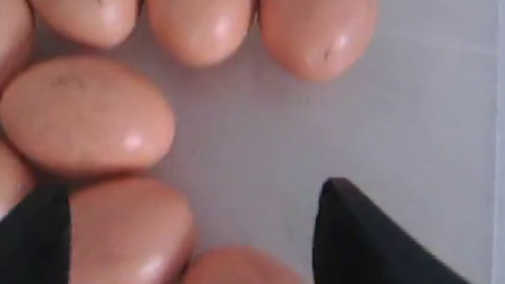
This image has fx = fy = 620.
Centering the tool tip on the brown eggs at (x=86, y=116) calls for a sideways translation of 0.034 m to the left.
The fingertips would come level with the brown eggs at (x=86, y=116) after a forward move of 0.076 m.
